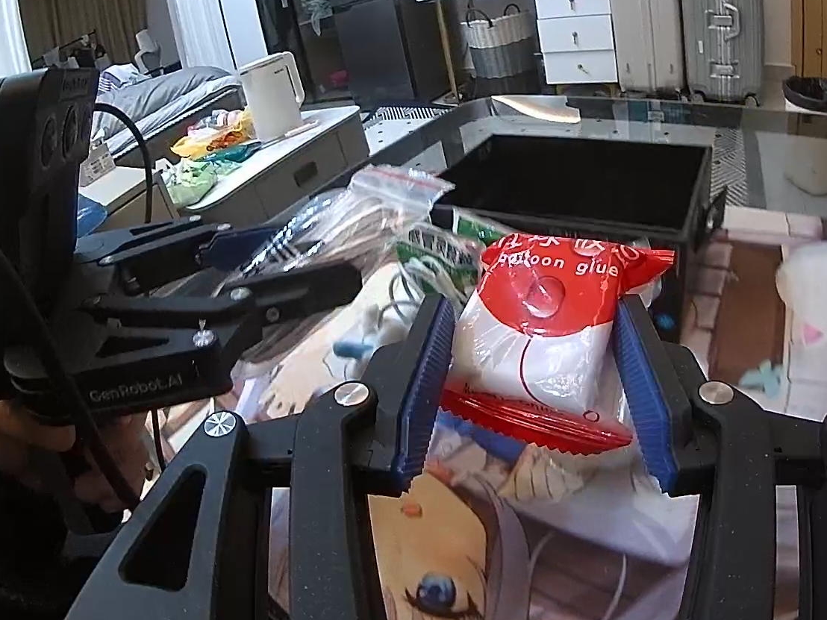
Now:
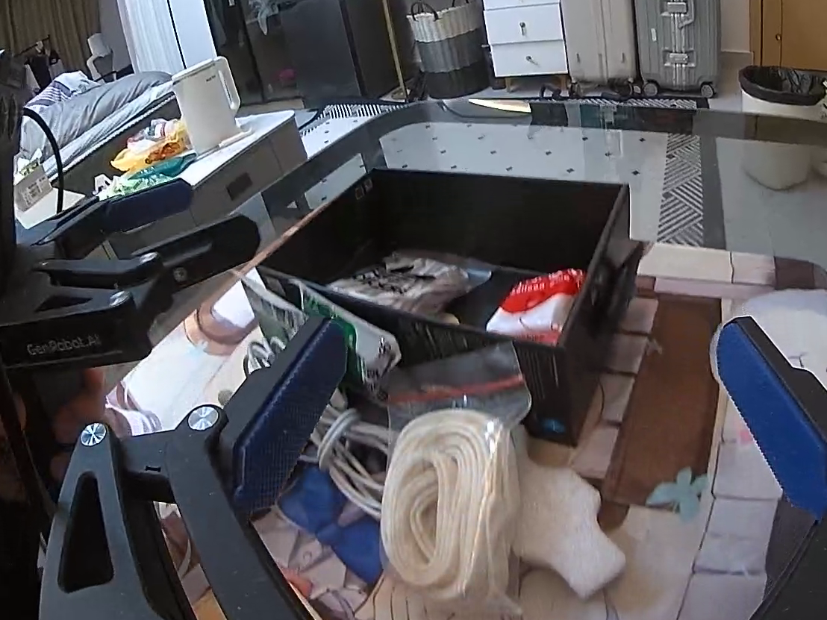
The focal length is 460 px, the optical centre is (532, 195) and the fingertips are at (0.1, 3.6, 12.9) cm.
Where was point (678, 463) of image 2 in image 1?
[759, 357]
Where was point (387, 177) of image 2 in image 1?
[505, 140]
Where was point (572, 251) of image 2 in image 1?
[671, 195]
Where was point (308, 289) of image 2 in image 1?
[468, 211]
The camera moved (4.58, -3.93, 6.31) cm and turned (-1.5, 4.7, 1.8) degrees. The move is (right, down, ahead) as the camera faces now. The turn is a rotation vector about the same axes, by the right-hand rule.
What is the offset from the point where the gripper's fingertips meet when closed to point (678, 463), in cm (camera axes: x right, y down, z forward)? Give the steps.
In image 1: (759, 357)
Lens distortion: too large to triangulate
Estimated depth ≈ 17.3 cm
Right of the camera ≈ 6.5 cm
Down from the camera ≈ 12.1 cm
Offset = (right, down, depth) - fingertips = (6.5, 12.1, 17.3) - (0.1, 3.6, 12.9) = (6.4, 8.5, 4.4) cm
Between the fingers? no
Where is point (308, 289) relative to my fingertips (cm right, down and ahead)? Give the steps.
In image 1: (468, 211)
Lens distortion: too large to triangulate
Estimated depth ≈ 19.5 cm
Right of the camera ≈ -10.6 cm
Down from the camera ≈ 4.4 cm
Offset = (right, down, depth) - fingertips = (-10.6, 4.4, 19.5) - (0.1, 3.6, 12.9) = (-10.7, 0.8, 6.6) cm
Between the fingers? no
